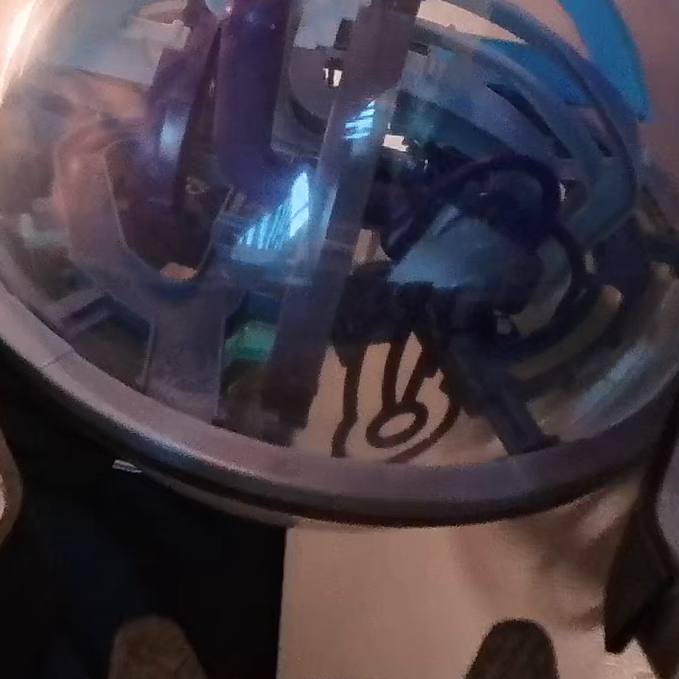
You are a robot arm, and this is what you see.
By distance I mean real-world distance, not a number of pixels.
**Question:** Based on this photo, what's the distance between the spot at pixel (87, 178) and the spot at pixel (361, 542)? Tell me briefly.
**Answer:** Around 15.5 cm.

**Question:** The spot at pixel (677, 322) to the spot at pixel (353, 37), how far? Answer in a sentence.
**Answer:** It comes to 6.4 cm.

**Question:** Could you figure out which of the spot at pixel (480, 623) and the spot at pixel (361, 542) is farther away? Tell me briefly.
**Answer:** Looks like the spot at pixel (361, 542).

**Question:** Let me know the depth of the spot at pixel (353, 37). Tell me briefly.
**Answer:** Close to 9.3 cm.

